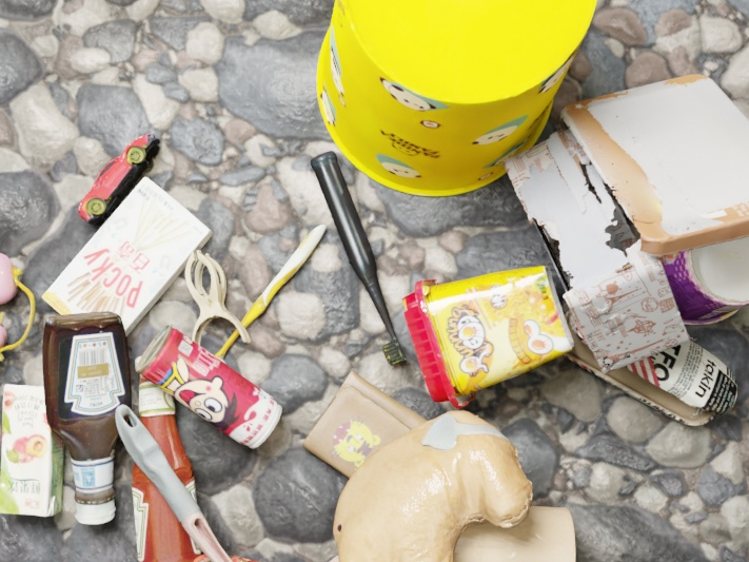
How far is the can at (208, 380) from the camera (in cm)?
89.4
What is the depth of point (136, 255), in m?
0.92
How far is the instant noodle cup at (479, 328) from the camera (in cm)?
85.4
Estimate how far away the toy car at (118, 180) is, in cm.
93.1
